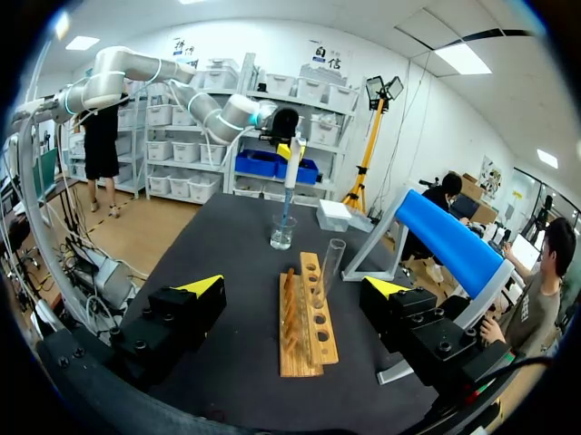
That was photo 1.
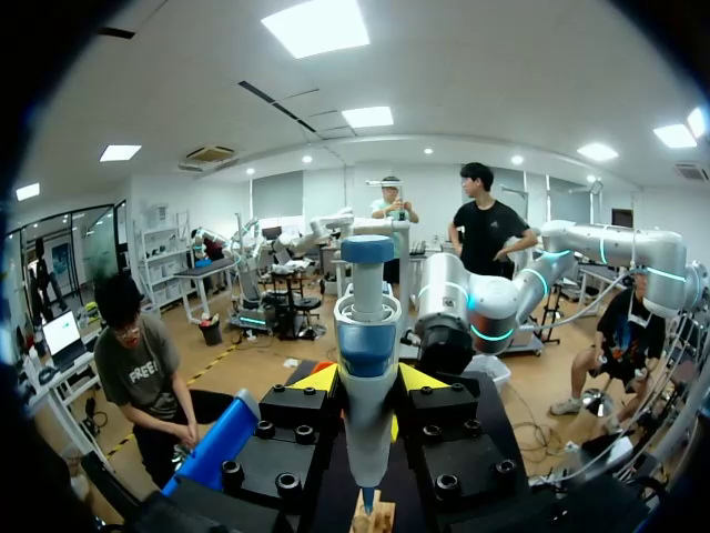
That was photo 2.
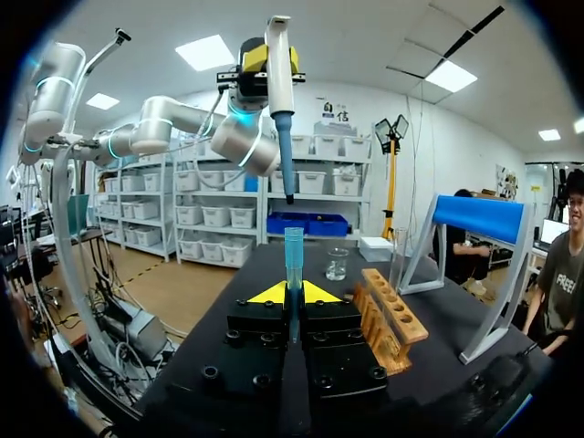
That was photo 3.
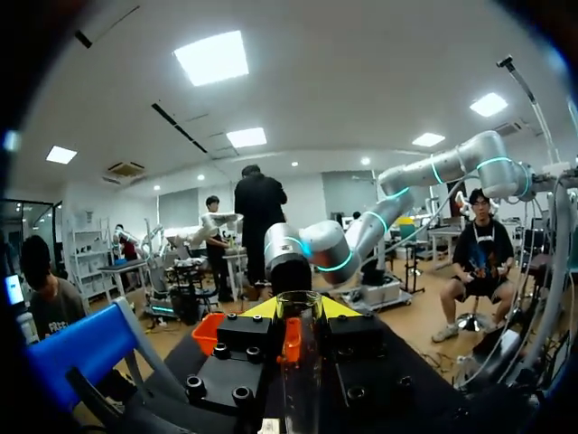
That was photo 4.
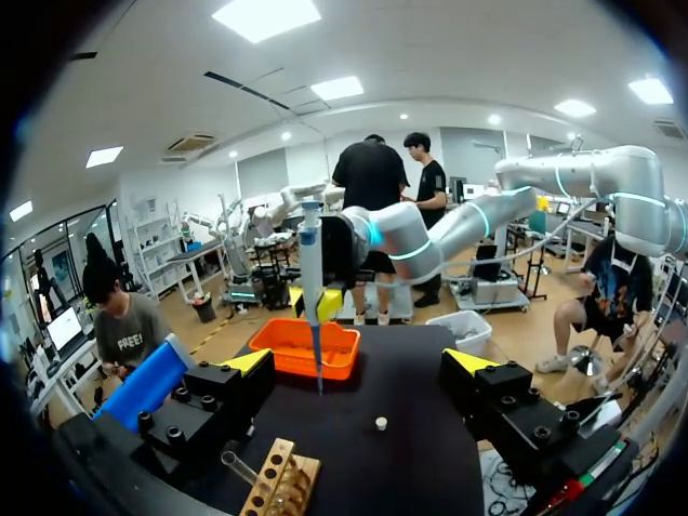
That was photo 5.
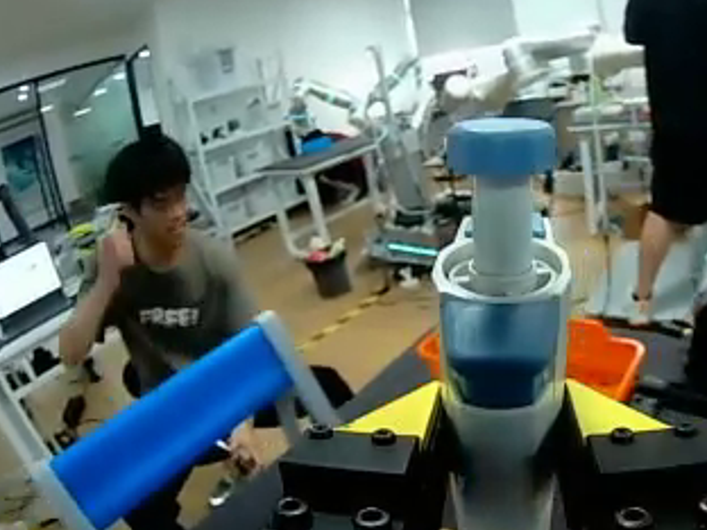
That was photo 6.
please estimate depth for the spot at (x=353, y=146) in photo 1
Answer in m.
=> 2.30
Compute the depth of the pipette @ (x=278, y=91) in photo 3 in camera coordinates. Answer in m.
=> 0.15
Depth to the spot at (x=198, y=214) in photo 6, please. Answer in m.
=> 4.42
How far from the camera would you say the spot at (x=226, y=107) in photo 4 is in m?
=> 1.92
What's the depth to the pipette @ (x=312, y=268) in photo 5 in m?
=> 0.24
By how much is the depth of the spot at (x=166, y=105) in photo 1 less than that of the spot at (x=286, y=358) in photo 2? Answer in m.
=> 0.64
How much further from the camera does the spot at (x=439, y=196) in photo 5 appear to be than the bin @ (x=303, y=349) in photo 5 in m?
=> 0.99
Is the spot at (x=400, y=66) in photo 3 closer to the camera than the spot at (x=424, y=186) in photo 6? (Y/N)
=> Y
